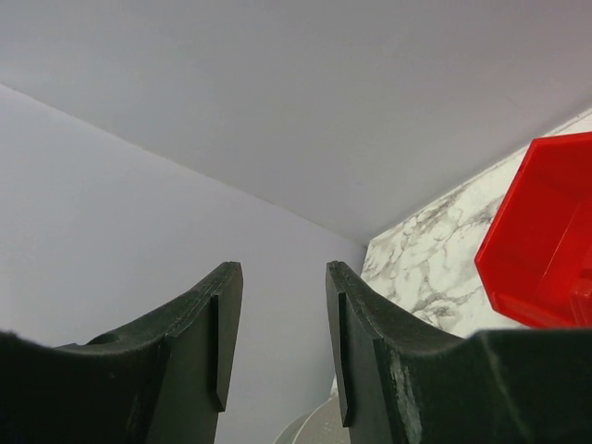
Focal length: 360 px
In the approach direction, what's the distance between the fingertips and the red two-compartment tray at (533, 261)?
0.13 m

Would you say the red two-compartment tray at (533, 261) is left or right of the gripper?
right

